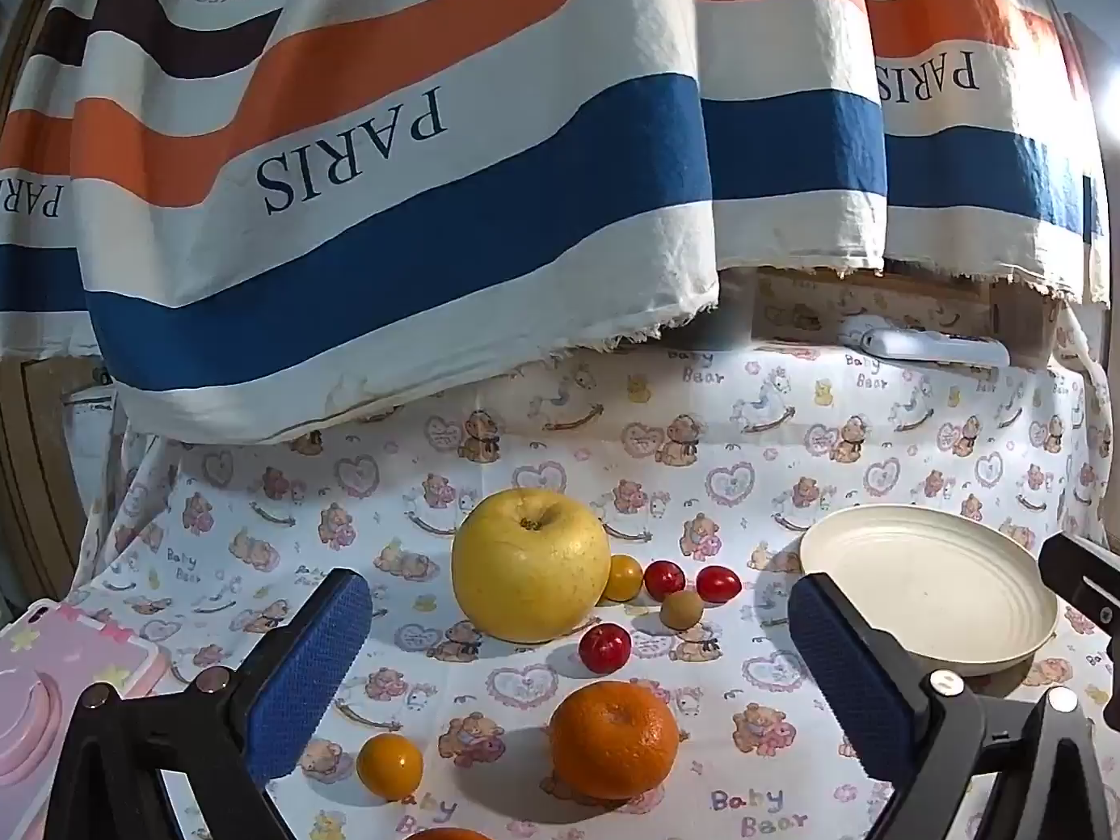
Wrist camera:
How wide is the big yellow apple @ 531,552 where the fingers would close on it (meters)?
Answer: 0.082 meters
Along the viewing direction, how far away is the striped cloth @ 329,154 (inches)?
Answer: 9.3 inches
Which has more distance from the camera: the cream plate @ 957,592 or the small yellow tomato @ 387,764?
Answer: the cream plate
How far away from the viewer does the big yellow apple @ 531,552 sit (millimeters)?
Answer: 234 millimeters
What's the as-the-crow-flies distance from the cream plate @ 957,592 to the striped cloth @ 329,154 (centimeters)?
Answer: 48.9 centimeters
